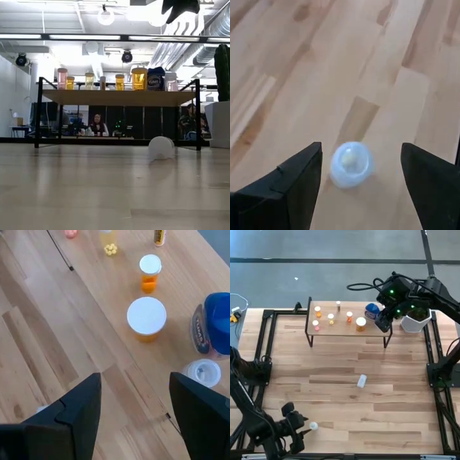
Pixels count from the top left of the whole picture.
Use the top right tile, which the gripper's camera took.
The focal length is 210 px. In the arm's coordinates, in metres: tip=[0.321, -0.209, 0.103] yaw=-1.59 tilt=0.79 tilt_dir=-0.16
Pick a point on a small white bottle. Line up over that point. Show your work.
Small white bottle: pixel (350, 163)
Spot straight below the gripper: (351, 170)
Gap right in the picture ~ 0.000 m
Gap up in the picture ~ 0.005 m
Picture right, in the arm's axes = (cos(yaw), sin(yaw)) = (cos(-1.59), sin(-1.59)) = (-0.019, -1.000)
Picture up, in the arm's axes = (-sin(yaw), cos(yaw)) = (1.000, -0.019)
Move = gap right * picture right + gap up * picture up = 0.000 * (-0.019, -1.000) + 0.005 * (1.000, -0.019) = (0.005, 0.000) m
Target = tip + move = (0.321, -0.209) + (0.005, 0.000) = (0.326, -0.209) m
Distance to move = sqrt(0.005**2 + 0.000**2) = 0.005 m
Lined up already (within 0.02 m)? 0.005 < 0.02, so yes
